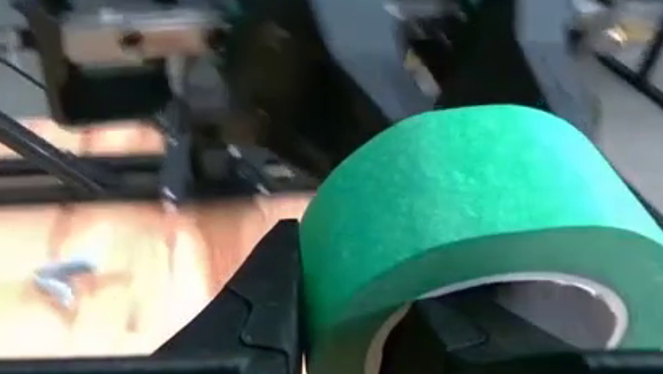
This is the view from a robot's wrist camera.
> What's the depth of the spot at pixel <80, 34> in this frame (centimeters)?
11.5
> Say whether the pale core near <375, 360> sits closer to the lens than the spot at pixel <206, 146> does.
Yes
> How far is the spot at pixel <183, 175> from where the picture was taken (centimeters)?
61.6
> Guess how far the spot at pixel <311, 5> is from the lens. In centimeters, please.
11.4
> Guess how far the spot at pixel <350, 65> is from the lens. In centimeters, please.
11.2
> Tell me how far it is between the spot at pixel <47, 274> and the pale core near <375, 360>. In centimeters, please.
50.8
